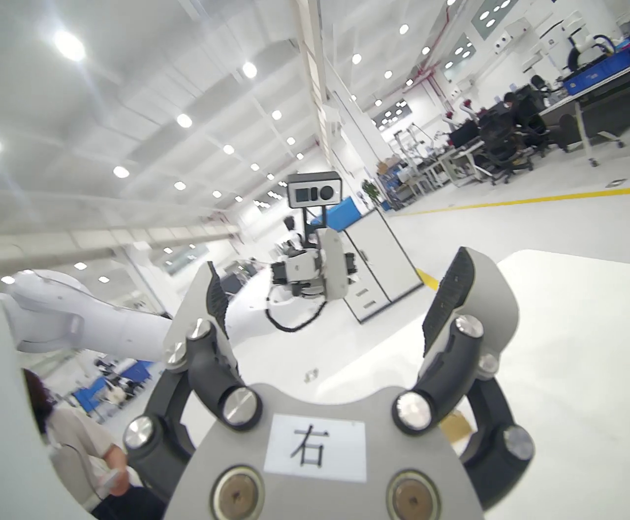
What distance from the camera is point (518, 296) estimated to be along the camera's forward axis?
0.403 meters

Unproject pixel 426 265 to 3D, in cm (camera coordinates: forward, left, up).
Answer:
(258.2, -120.7, -20.2)

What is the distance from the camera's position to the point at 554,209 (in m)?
1.883

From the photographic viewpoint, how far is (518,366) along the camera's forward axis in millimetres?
299

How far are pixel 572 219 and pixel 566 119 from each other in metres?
1.569

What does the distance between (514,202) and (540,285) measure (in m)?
2.833

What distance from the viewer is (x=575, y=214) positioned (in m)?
1.638

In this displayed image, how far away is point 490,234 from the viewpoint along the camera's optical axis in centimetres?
228.1

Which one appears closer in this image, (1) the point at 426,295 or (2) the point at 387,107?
(1) the point at 426,295

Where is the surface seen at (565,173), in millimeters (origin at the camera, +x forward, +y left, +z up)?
(2279, -2574, 763)

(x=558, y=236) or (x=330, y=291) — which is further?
(x=558, y=236)

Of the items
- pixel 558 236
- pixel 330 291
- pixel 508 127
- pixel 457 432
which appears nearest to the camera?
pixel 330 291

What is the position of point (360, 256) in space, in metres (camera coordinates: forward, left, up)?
(2.242, -0.410, -0.084)

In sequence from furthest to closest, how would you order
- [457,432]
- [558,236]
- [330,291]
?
[558,236] > [457,432] > [330,291]

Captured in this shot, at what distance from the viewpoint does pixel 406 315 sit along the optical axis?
1972 mm

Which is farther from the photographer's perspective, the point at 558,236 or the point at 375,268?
the point at 375,268

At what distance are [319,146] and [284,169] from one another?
3.896ft

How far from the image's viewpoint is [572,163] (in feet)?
7.684

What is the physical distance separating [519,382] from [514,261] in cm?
31.1

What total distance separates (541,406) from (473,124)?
15.352 feet

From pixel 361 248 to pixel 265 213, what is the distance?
16.025 ft

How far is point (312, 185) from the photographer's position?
0.277m

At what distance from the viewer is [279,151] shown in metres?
6.409
